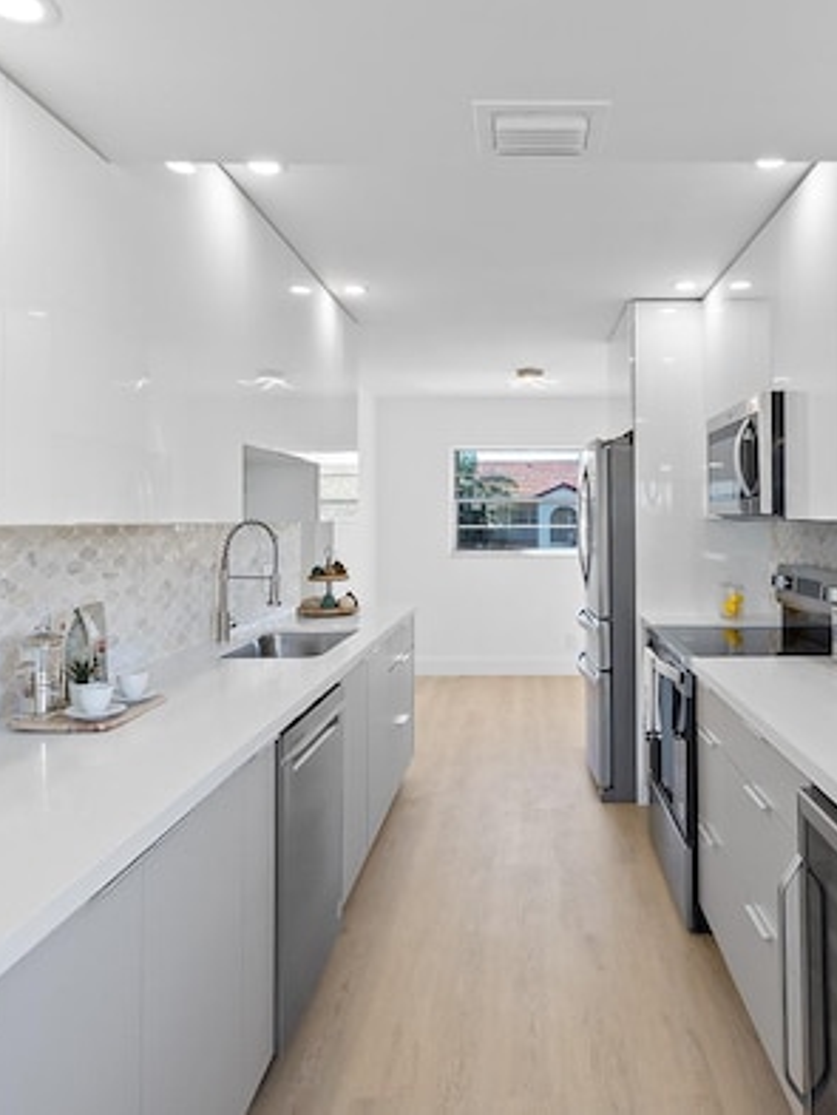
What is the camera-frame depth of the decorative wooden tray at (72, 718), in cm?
199.5
